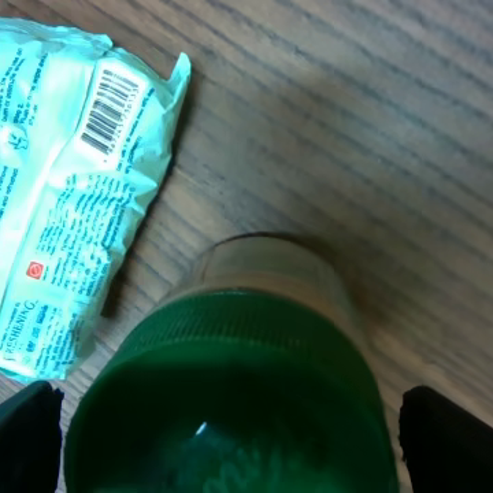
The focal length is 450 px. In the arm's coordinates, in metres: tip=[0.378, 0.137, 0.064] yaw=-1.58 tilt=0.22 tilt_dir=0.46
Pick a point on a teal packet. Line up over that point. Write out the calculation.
Teal packet: at (62, 110)
Where the gripper would land: (241, 407)
Gap right in the image ≈ -0.062 m
Gap up in the image ≈ 0.064 m
Image right, in the arm's axes = (cos(yaw), sin(yaw)) = (cos(-1.58), sin(-1.58)) = (-0.009, -1.000)
Image up, in the arm's axes = (-sin(yaw), cos(yaw)) = (1.000, -0.009)
Move = gap right × image right + gap up × image up = -0.062 × (-0.009, -1.000) + 0.064 × (1.000, -0.009) = (0.065, 0.061) m
Target = tip + move = (0.378, 0.137) + (0.065, 0.061) = (0.443, 0.198) m
Length of the move = √(0.065² + 0.061²) = 0.089 m
Lined up before the move (within 0.02 m)? 0.089 ≥ 0.02, so no
